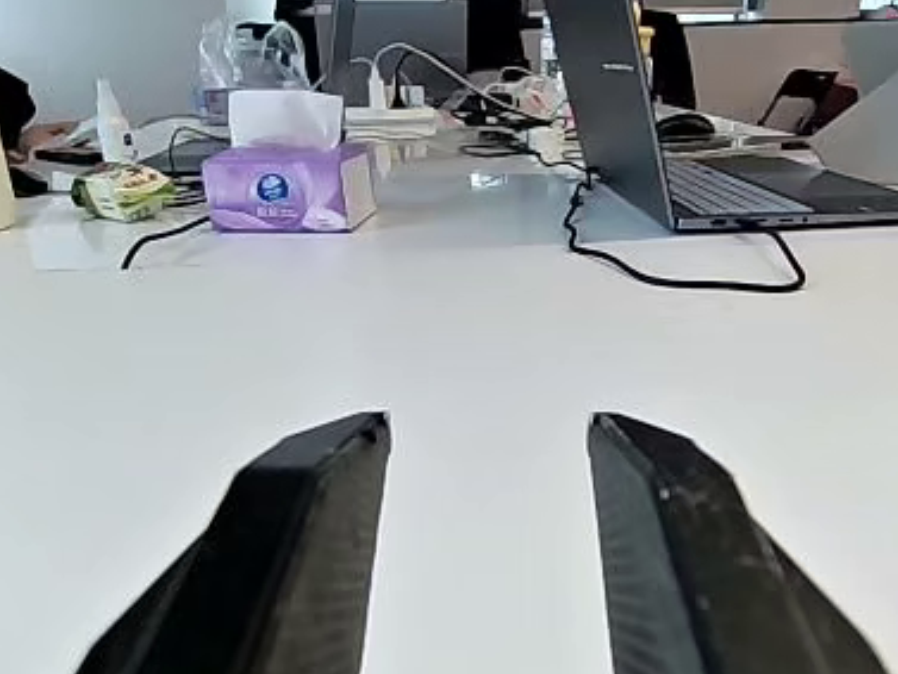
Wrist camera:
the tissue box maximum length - 14.0 centimeters
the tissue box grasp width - 6.5 centimeters
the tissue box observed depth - 60.0 centimeters
